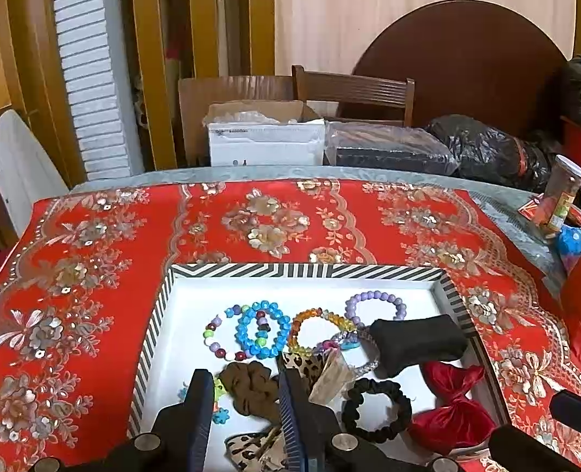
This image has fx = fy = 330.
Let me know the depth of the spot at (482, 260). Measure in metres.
0.466 m
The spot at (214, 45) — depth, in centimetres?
89.9 cm
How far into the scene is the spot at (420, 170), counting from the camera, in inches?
29.3 in
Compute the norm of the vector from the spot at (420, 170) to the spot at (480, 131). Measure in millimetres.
298 mm
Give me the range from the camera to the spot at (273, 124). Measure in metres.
0.688 m
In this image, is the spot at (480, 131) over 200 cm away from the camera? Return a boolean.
false
